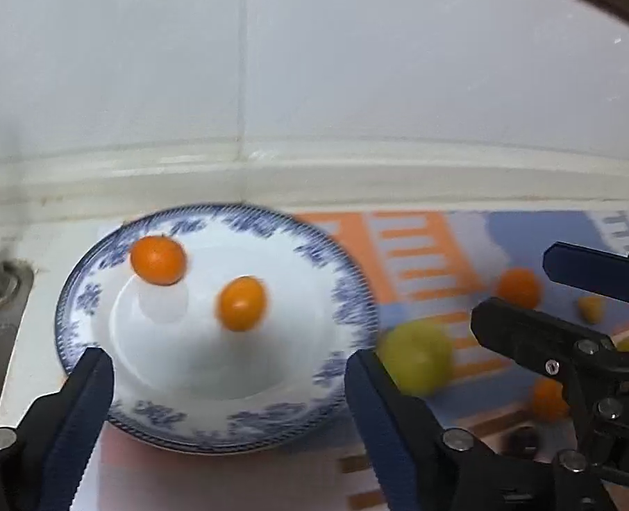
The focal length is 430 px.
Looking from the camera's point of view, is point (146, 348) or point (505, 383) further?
point (505, 383)

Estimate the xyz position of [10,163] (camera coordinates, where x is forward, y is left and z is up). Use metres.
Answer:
(0.304, 0.268, 0.084)

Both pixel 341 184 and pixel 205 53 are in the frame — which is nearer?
pixel 205 53

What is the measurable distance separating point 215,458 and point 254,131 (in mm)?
265

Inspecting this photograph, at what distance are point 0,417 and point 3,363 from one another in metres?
0.06

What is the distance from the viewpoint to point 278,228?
0.35m

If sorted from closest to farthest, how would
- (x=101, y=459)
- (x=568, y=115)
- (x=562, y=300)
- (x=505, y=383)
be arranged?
(x=101, y=459) < (x=505, y=383) < (x=562, y=300) < (x=568, y=115)

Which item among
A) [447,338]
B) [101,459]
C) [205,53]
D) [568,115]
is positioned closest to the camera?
[101,459]

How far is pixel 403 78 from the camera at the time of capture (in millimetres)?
358

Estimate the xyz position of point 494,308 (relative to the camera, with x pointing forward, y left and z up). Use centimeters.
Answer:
(13.8, -6.3, -1.8)

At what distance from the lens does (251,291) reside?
0.27 m

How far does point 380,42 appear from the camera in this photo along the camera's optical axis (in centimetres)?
33.0

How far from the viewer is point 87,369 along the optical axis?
94 millimetres

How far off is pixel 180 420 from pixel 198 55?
26.4 centimetres

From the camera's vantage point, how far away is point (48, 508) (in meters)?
0.06

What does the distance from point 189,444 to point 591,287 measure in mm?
212

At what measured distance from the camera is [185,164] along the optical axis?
1.154 feet

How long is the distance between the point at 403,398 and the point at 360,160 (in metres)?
0.33

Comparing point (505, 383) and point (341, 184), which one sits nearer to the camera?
point (505, 383)

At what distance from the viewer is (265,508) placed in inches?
7.63

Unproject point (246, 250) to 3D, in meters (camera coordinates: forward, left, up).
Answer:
(0.335, 0.054, 0.004)

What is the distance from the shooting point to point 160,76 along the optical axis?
30.2 centimetres

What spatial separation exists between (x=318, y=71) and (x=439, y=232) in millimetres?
184
